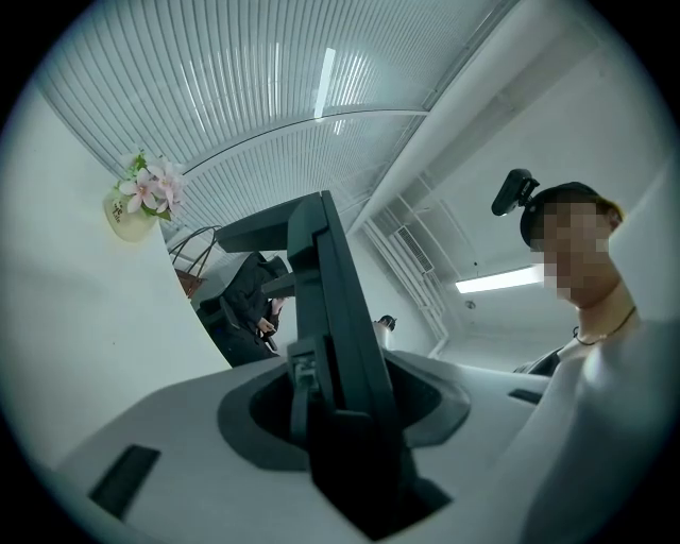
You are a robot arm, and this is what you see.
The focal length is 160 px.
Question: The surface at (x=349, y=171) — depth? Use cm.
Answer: 99.4 cm

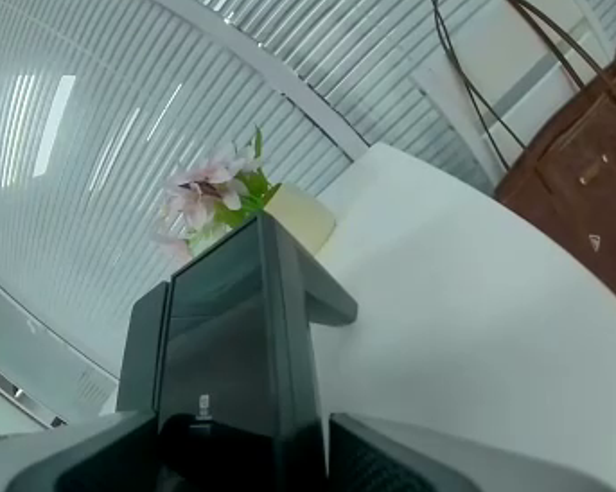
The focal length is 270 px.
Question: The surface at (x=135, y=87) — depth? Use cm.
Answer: 39.8 cm

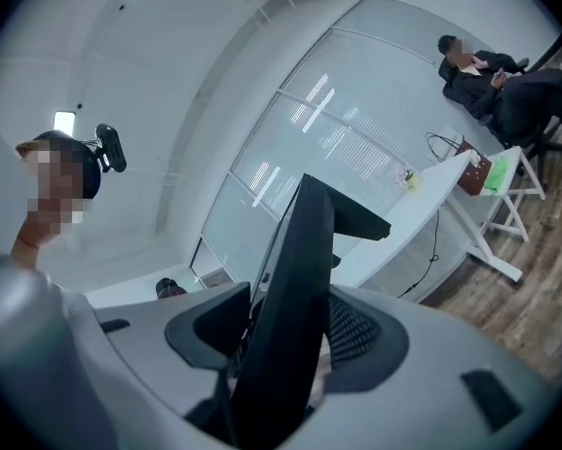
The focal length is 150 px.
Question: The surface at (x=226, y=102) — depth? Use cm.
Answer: 143.9 cm

